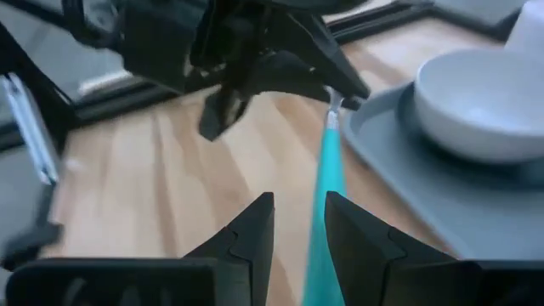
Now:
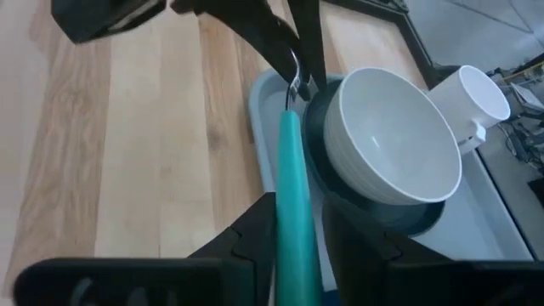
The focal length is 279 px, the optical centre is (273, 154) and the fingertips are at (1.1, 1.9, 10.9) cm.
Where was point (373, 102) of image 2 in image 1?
[455, 81]
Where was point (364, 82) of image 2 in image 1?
[437, 70]
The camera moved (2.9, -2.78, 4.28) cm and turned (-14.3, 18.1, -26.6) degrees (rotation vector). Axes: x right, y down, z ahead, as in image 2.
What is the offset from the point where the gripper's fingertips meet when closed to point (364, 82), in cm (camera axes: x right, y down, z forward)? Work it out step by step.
In image 1: (437, 70)
Lens distortion: small
Without the rotation = (437, 70) rotated by (14.3, -18.1, 26.6) degrees = (376, 68)
Shift in y = 68 − 82 = -14 px
Pixels from centre = 68 − 154 = -86 px
Depth = (focal length × move down − pixels from centre × move ahead) / shift = (279 × (-2.78) − (-86) × 4.28) / (-14) = (-775.62 − (-368.08)) / (-14) = -407.54 / (-14) = 29.1 cm
Right of the camera = (x − centre x) × depth / focal length = (364 − 273) × 29.1 / 279 = 9.5 cm
Down from the camera = (y − centre y) × depth / focal length = (82 − 154) × 29.1 / 279 = -7.5 cm
From the fingertips = (right, down, depth) − fingertips = (9.5, -7.5, 29.1) − (1.1, 1.9, 10.9) = (8.4, -9.4, 18.2) cm
Would closing now pinch that exact spot? no
